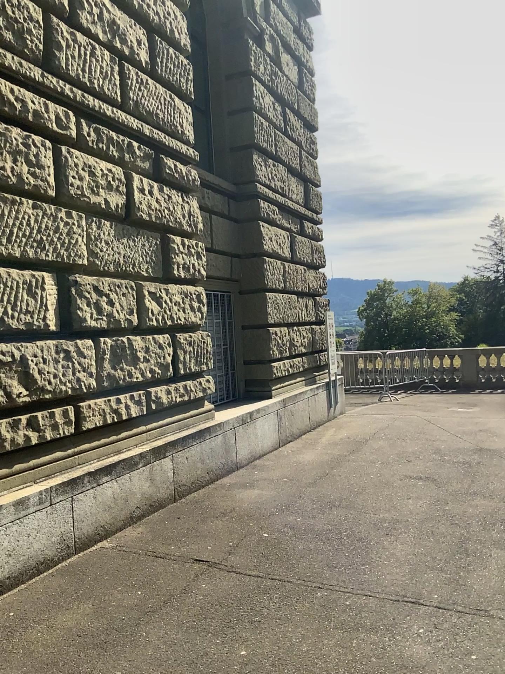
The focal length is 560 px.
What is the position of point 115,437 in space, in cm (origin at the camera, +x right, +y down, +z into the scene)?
(-115, 91, 476)

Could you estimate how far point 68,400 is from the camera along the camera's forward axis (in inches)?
167

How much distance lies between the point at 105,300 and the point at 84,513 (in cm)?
172

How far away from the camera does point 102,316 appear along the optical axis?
472 cm

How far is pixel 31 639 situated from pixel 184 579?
3.13ft

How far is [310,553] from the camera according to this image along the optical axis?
3852 mm

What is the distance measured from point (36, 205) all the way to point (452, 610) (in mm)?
3759

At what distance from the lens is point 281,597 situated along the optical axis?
3275mm

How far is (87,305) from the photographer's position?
4551mm

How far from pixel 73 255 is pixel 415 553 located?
3344 mm

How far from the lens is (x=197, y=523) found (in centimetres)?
445

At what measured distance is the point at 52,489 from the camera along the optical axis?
3920mm

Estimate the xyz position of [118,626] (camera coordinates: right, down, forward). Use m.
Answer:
(-0.71, 1.59, 3.00)

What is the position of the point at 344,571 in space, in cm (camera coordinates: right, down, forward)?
(59, 154, 357)

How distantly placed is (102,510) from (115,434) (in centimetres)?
71

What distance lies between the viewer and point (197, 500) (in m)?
4.99

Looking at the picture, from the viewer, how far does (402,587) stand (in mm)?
3344
